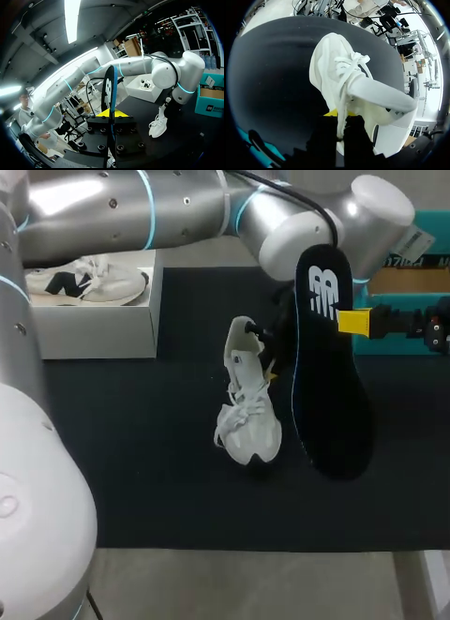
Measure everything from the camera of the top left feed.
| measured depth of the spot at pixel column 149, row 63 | 26.9 cm |
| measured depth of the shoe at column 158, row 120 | 34.0 cm |
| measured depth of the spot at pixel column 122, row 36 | 438.0 cm |
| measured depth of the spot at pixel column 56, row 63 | 361.0 cm |
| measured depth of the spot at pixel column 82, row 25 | 247.6 cm |
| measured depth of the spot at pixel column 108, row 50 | 494.9 cm |
